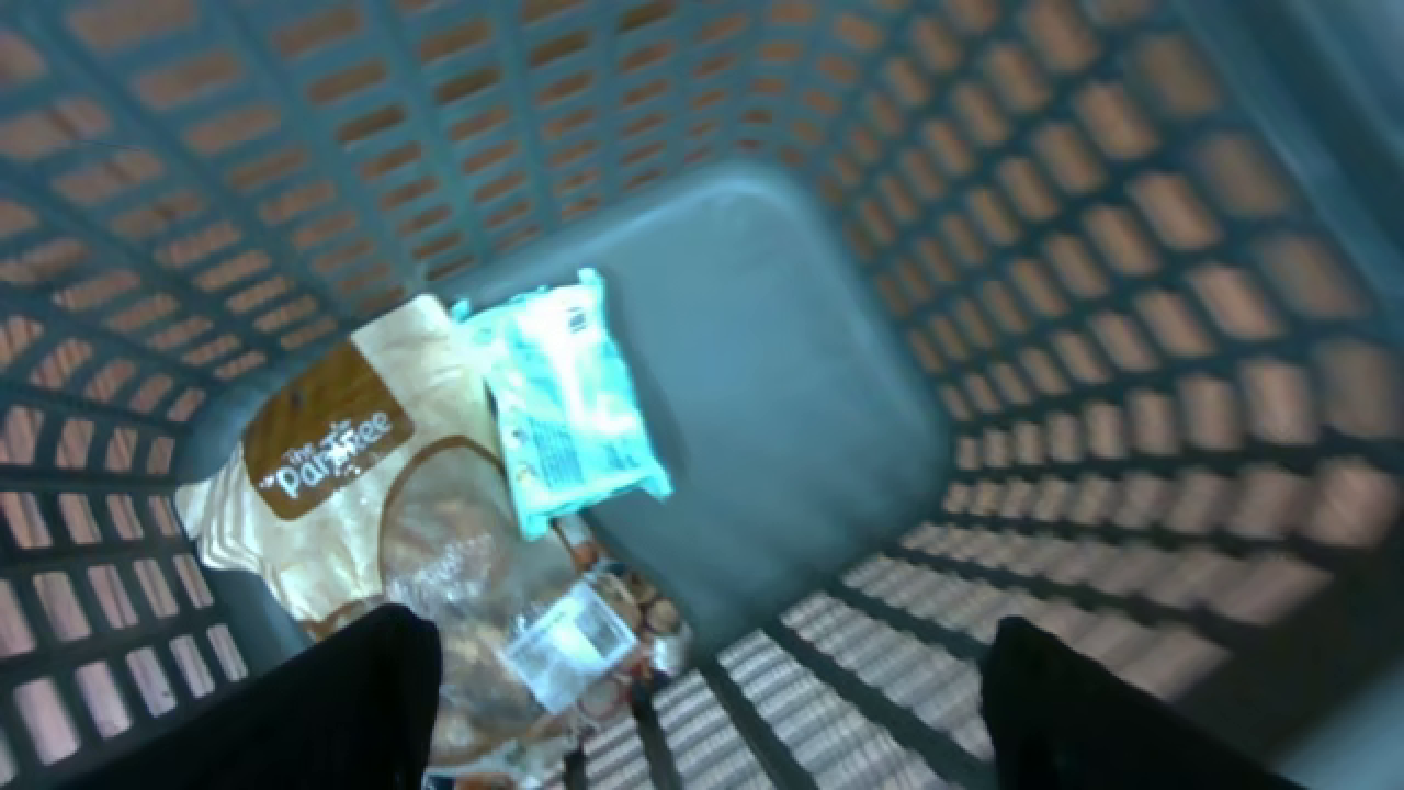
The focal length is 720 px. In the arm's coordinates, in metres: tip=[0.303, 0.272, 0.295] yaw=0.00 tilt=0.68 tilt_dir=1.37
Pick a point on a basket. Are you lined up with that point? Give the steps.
Basket: at (988, 233)
Where the gripper would land if lowered vertically: (614, 574)
Offset right in the picture ≈ 0.150 m
Offset up in the picture ≈ 0.146 m
Picture right, in the arm's axes = (cos(yaw), sin(yaw)) = (cos(0.00), sin(0.00)) = (1.000, 0.000)
Picture up, in the arm's axes = (-sin(yaw), cos(yaw)) = (0.000, 1.000)
Move = offset right * picture right + offset up * picture up = 0.150 * (1.000, 0.000) + 0.146 * (0.000, 1.000) = (0.150, 0.146) m
New position = tip + move = (0.303, 0.272) + (0.150, 0.146) = (0.453, 0.418) m
Distance to move = sqrt(0.150^2 + 0.146^2) = 0.209 m
Lined up (within 0.02 m)? 0.209 >= 0.02, so no
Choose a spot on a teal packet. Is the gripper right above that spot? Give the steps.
Teal packet: at (578, 448)
Where the gripper would land if lowered vertically: (614, 574)
Offset right in the picture ≈ -0.020 m
Offset up in the picture ≈ 0.059 m
Picture right, in the arm's axes = (cos(yaw), sin(yaw)) = (cos(0.00), sin(0.00)) = (1.000, 0.000)
Picture up, in the arm's axes = (-sin(yaw), cos(yaw)) = (0.000, 1.000)
Move = offset right * picture right + offset up * picture up = -0.020 * (1.000, 0.000) + 0.059 * (0.000, 1.000) = (-0.020, 0.059) m
New position = tip + move = (0.303, 0.272) + (-0.020, 0.059) = (0.283, 0.331) m
Distance to move = sqrt((-0.020)^2 + 0.059^2) = 0.062 m
Lined up (within 0.02 m)? 0.062 >= 0.02, so no
